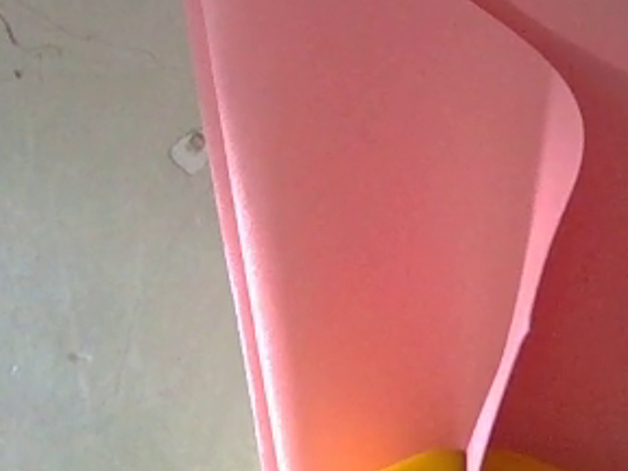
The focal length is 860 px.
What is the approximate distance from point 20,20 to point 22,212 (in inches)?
1.11

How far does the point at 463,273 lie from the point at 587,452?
0.076 feet

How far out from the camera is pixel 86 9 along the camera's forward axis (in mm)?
125

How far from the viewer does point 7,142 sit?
13.4 centimetres

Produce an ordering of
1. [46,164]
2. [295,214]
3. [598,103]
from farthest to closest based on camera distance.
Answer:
[46,164] → [295,214] → [598,103]

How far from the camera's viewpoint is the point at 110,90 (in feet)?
0.405

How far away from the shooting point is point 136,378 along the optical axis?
0.400 ft

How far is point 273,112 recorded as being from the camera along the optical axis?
0.107 metres

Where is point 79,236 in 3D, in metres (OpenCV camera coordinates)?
(-0.032, 0.000, 0.127)

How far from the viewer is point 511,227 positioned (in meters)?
0.092

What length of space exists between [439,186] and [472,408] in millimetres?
25

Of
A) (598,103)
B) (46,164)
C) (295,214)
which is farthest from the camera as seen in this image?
(46,164)

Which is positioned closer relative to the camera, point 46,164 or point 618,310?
point 618,310

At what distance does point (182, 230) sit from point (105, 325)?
0.019 metres

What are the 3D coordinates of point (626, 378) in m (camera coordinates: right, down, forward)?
(0.033, 0.015, 0.086)

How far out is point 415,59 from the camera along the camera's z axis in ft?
0.318

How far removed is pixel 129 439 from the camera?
123mm

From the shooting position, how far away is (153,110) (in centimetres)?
11.9

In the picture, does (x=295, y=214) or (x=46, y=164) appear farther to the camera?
(x=46, y=164)

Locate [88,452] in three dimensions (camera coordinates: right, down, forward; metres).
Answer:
(-0.030, 0.030, 0.127)

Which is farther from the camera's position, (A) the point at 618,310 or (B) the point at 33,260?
(B) the point at 33,260

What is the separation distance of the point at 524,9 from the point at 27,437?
0.306ft

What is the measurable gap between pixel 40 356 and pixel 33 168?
0.027m
